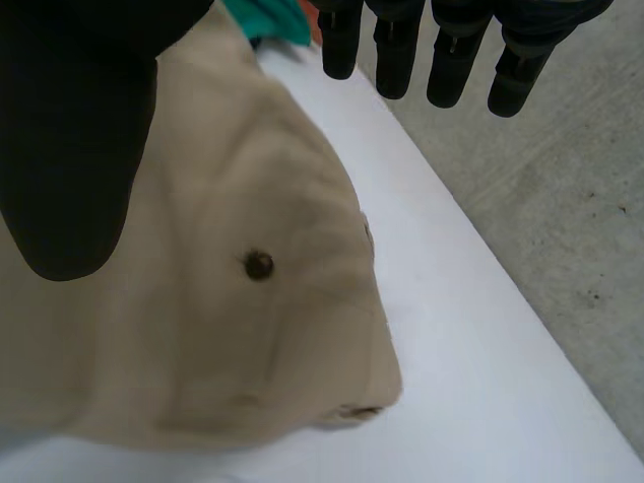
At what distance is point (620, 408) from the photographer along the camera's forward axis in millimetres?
507

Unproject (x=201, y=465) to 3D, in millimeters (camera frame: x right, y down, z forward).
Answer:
(-58, 108, 191)

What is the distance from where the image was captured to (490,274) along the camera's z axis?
1.833ft

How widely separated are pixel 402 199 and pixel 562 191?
0.759 ft

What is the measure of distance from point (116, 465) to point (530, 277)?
1.874ft

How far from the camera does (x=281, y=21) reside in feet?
1.676

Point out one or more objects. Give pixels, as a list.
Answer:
- tan garment [201, 333]

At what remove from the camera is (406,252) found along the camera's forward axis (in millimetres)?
443

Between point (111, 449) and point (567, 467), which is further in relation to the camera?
point (567, 467)

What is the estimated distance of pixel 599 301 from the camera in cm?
52.3

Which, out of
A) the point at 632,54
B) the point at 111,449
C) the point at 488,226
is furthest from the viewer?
the point at 488,226

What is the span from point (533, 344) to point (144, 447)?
47.7 cm

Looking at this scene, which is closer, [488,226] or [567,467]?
[567,467]

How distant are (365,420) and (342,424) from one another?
0.019m

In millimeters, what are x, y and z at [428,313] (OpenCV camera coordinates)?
(103, 70, 391)

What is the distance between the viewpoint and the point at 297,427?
0.747 feet

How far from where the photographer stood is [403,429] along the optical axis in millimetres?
277

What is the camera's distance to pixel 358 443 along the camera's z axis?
0.247 meters
